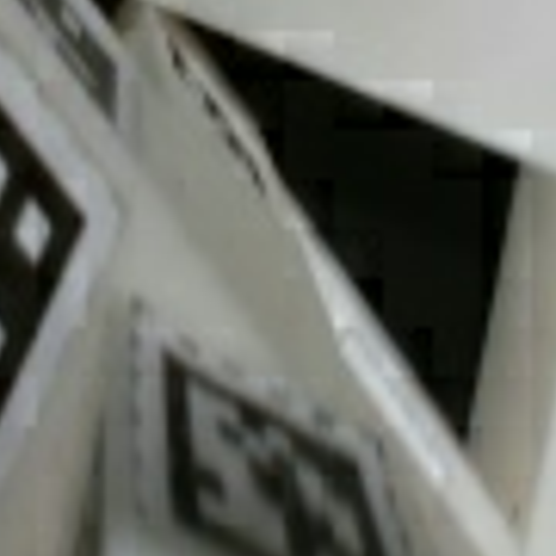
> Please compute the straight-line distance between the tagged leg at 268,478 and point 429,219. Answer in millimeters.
127 mm.
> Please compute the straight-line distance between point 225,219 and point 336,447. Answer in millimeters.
26 mm.
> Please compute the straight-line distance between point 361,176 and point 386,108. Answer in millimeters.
9 mm.
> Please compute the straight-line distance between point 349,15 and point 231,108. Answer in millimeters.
30 mm.
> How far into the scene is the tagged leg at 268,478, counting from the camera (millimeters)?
85 mm.
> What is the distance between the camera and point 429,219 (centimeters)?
20.6 cm.
